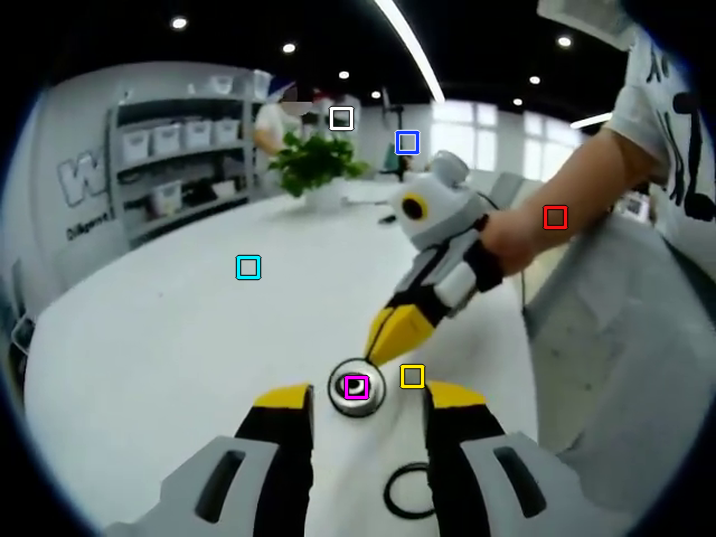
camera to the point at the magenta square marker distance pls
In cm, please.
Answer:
18.1 cm
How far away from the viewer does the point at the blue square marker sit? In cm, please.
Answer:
416.9 cm
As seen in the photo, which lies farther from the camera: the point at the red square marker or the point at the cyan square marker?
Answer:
the point at the cyan square marker
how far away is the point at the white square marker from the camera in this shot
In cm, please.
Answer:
347.5 cm
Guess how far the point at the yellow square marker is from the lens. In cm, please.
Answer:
21.1 cm
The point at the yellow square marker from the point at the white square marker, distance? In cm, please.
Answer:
434.6 cm
